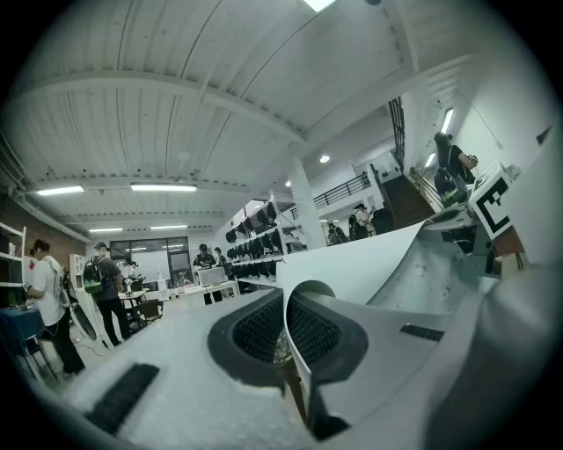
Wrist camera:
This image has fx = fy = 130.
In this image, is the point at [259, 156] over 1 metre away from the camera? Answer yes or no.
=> Yes
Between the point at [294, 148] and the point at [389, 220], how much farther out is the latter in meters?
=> 0.34 metres
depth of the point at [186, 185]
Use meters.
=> 2.03 metres
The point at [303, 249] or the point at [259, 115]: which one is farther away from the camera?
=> The point at [303, 249]
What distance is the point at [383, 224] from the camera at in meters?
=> 2.57 metres
